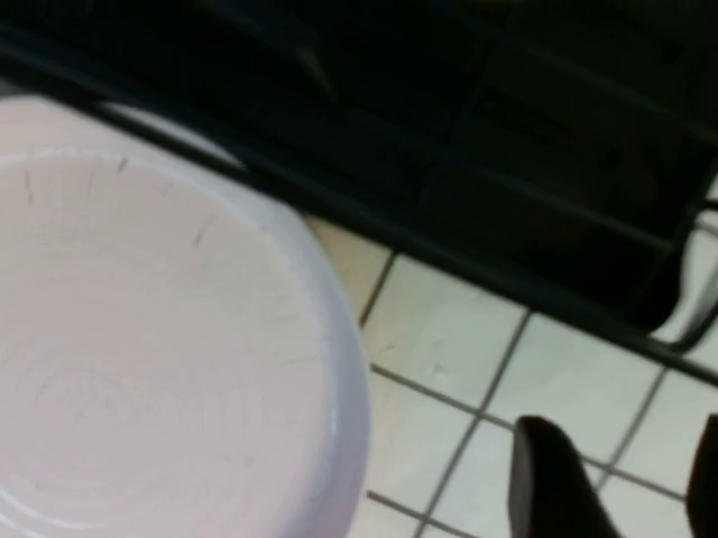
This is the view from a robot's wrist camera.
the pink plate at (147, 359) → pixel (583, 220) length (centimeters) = 16.1
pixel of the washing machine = no washing machine visible
